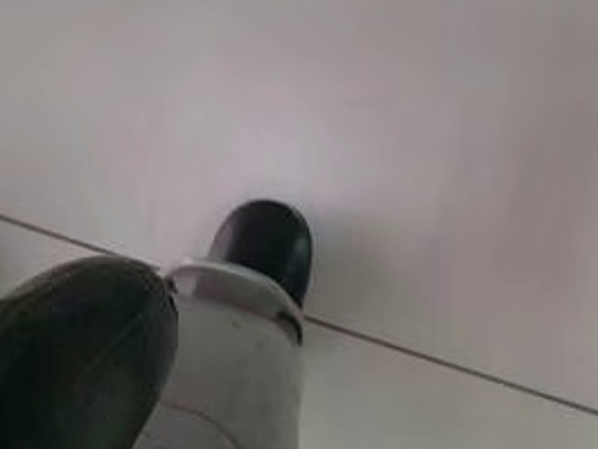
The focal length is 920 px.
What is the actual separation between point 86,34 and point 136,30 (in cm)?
3.4

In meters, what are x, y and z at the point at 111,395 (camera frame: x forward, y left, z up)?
(0.086, 0.017, -0.016)

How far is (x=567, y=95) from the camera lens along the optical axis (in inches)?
23.95

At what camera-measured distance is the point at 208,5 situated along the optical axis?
2.039 feet

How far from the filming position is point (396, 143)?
62.1cm

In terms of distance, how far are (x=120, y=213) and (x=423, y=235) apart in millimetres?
206

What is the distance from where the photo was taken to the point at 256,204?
2.030ft

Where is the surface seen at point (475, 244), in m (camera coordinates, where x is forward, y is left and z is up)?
(0.619, -0.121, -0.013)

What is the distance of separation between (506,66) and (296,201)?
17.1 centimetres

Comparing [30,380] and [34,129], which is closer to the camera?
[30,380]

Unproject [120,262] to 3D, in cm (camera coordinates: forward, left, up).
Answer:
(9.8, 1.9, -0.4)

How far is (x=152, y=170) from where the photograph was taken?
2.047ft

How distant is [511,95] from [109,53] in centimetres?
27.6

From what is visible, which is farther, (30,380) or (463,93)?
(463,93)

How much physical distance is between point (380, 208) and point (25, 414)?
0.56m

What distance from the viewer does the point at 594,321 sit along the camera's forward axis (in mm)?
614

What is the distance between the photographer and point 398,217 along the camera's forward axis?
622mm

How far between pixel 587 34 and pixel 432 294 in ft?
0.68

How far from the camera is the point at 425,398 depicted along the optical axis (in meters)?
0.62

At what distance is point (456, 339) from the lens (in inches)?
24.48
